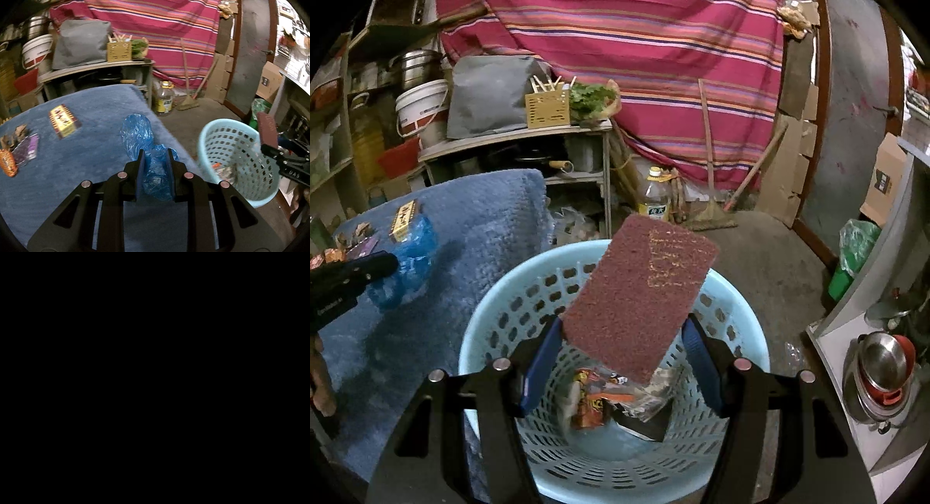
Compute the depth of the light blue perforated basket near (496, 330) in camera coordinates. about 19.2 centimeters
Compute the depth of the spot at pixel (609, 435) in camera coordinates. about 27.6 centimeters
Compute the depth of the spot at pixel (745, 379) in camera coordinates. about 6.2 centimeters
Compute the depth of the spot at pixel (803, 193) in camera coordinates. about 109.3 centimeters
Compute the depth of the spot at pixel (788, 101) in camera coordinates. about 93.8 centimeters
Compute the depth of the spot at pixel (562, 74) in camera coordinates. about 83.9 centimeters
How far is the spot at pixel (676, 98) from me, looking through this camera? about 101.0 centimeters
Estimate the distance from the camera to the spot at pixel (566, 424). about 25.2 centimeters
